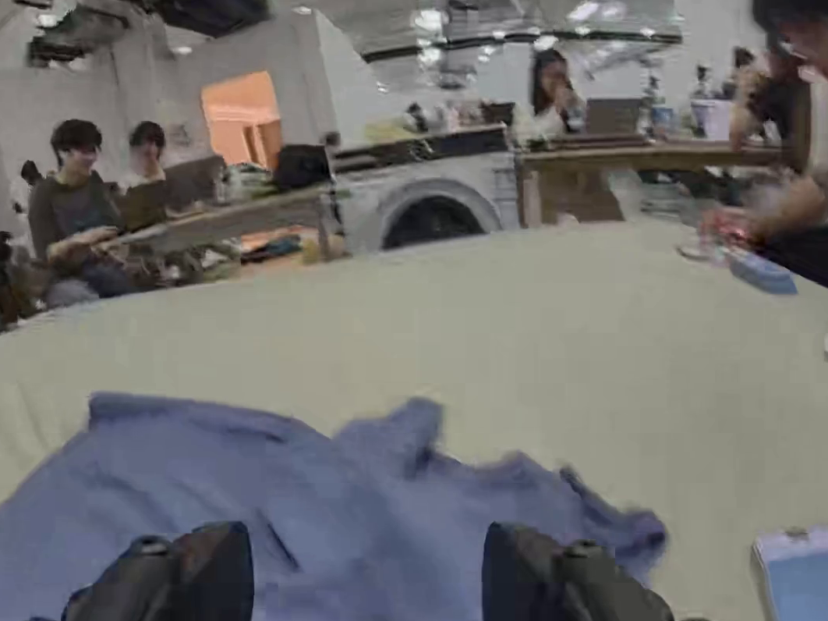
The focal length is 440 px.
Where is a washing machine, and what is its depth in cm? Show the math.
Location: (436, 185)
Opposite edges: (334, 204), (516, 174)
Span in the image = √((516 − 334)² + (204 − 174)²) = 184 px
Physical span ≈ 60.8 cm
Distance from the camera = focal length × physical span ÷ span in the image = 440 × 60.8 ÷ 184 = 145.4 cm
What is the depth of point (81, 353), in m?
0.770
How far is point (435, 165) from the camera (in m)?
1.343
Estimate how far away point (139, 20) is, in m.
4.719
